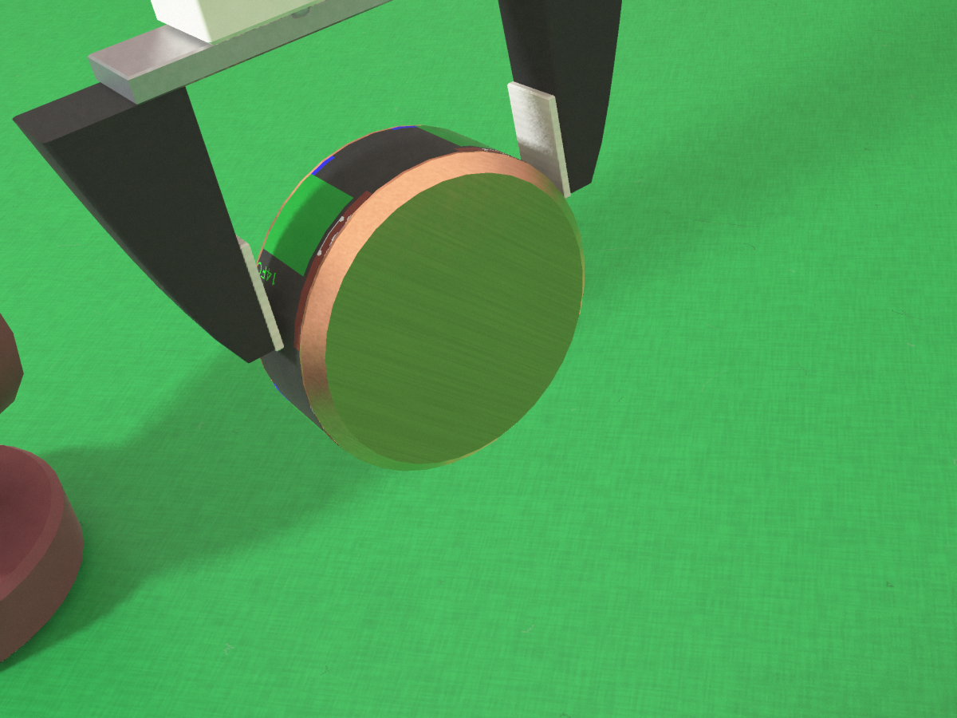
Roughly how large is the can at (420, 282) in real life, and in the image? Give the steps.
Actual span ≈ 8.2 cm
Edge pixels: (348, 452), (481, 143)
Span in the image = √((481 - 348)² + (452 - 143)²) = 336 px
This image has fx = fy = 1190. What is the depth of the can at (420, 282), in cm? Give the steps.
Distance = focal length × actual span / span in the image = 1190 × 8.2 / 336 = 29.0 cm
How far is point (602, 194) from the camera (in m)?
0.75
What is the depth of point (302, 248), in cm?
27.7
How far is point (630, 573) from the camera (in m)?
0.50
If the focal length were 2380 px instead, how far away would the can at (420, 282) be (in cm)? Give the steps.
Distance = focal length × actual span / span in the image = 2380 × 8.2 / 336 = 58.1 cm
